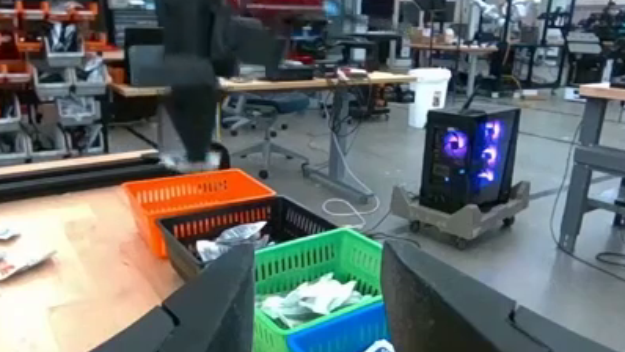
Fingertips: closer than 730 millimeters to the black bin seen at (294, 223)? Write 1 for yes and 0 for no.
1
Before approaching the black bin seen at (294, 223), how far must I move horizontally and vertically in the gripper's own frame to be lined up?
18 millimeters to the right and 190 millimeters down
